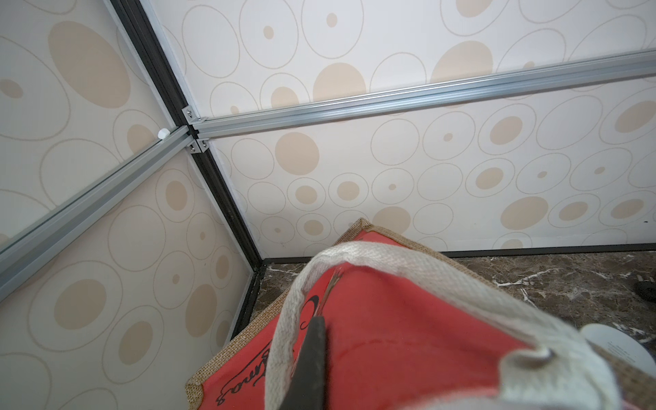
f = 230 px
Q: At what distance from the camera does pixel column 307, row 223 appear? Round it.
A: around 67cm
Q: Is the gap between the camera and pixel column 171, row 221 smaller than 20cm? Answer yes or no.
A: no
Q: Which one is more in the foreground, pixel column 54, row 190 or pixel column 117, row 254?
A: pixel column 54, row 190
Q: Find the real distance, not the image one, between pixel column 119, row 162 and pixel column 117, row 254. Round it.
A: around 13cm
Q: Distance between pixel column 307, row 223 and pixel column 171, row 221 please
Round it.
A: around 33cm
